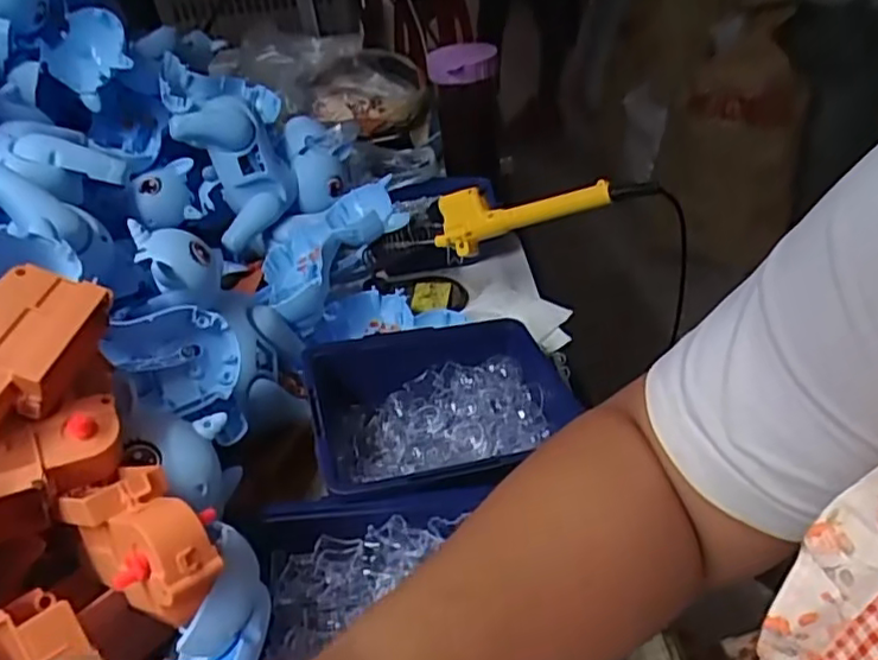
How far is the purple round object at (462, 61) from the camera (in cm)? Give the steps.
Opposite edges: (426, 66), (498, 61)
Physical size ~ 7.1 cm
Size in the image = sqrt((498 - 426)**2 + (66 - 61)**2) = 72 px
Focal length ~ 700 px
Depth = focal length * physical size / size in the image = 700 * 7.1 / 72 = 69.0 cm
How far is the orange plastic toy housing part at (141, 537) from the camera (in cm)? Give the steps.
Opposite edges: (98, 486), (186, 624)
Physical size ~ 6.5 cm
Size in the image = sqrt((186 - 98)**2 + (624 - 486)**2) = 164 px
Depth = focal length * physical size / size in the image = 700 * 6.5 / 164 = 27.7 cm
